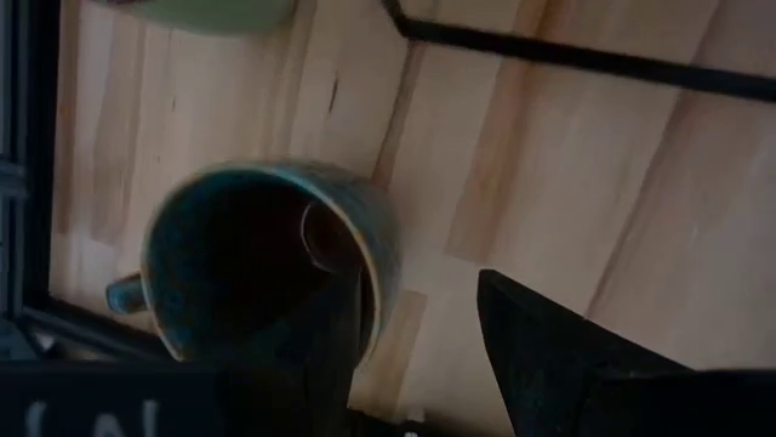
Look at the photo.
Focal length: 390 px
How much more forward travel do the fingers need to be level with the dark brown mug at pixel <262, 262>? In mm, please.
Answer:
91 millimeters.
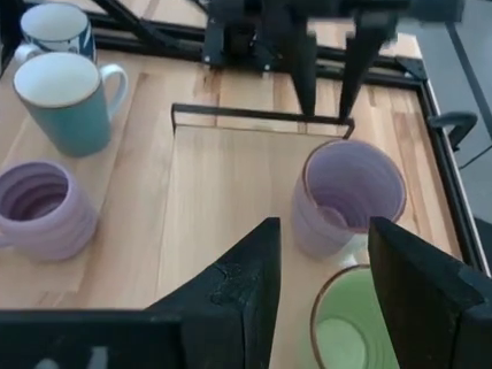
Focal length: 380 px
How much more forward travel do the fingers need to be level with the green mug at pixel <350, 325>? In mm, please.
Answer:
162 millimeters.
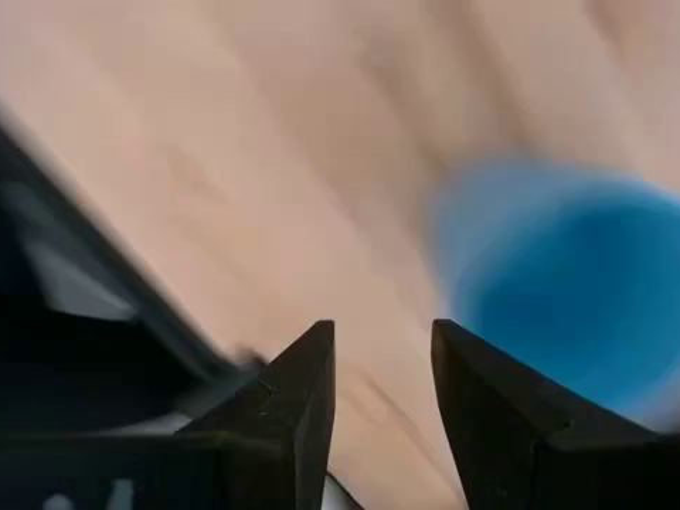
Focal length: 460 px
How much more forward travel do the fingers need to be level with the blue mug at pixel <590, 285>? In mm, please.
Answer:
126 millimeters.
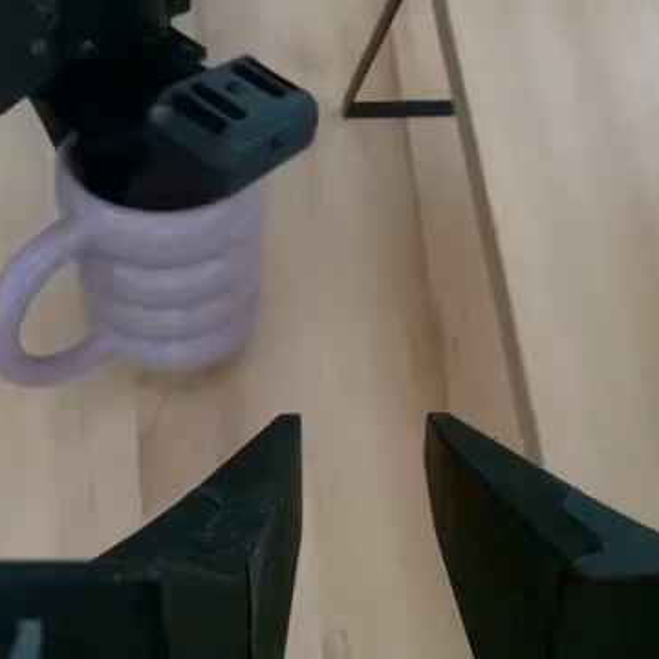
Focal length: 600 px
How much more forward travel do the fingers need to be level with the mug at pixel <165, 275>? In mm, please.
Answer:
134 millimeters.
